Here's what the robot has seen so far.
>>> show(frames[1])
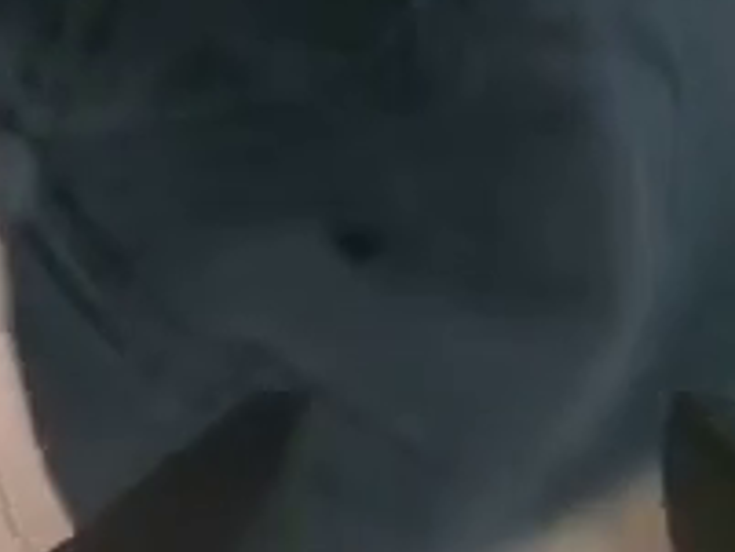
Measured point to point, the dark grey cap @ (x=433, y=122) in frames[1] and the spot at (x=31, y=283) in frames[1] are 8.0 centimeters apart.
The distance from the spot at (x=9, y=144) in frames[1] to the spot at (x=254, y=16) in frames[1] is 5.1 centimeters.
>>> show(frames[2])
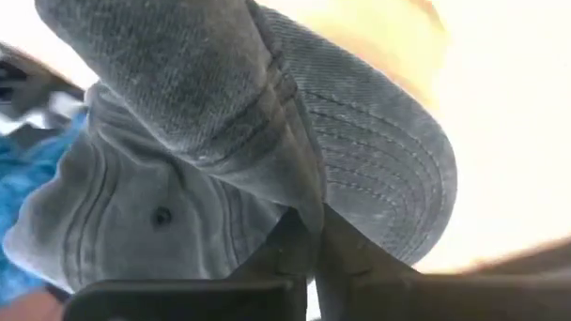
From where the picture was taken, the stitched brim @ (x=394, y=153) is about 12.8 centimeters away.
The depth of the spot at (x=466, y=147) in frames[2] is 17.8 centimeters.
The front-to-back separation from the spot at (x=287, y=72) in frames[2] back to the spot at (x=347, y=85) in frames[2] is 2.1 centimeters.
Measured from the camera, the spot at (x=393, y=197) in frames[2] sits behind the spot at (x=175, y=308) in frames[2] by 10.1 centimeters.
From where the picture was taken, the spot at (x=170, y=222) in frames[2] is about 13.0 centimeters away.
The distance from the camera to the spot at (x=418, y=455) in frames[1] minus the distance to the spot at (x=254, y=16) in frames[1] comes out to -5.3 centimeters.
